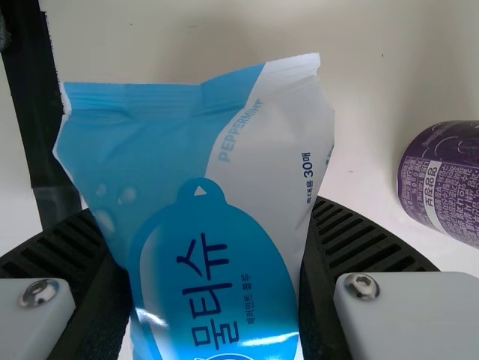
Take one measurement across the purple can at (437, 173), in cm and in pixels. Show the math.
True size ≈ 5.0 cm
Opposite edges: (437, 124), (437, 229)
Apparent size = 229 - 124 = 105 px
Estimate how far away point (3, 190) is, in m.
0.128
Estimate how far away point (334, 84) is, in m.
0.141
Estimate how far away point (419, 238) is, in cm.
16.3
